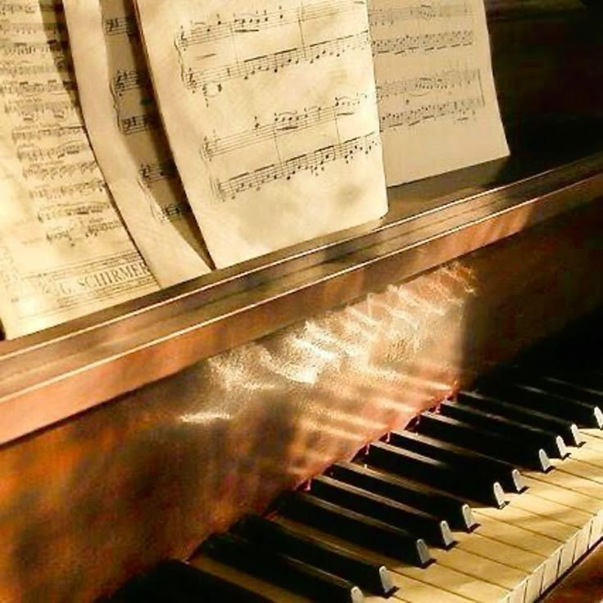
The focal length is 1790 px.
In the real scene, the black piano key at (x=318, y=555) and the point at (x=341, y=183) are separated by 8.1 inches, point to point.
From the look of it, the black piano key at (x=318, y=555) is 35.9 inches from the camera.
The camera sees the point at (x=416, y=256) at a depth of 39.7 inches.
The point at (x=494, y=501) is at a depth of 38.8 inches.
The camera is separated from the point at (x=141, y=402) by 34.6 inches.
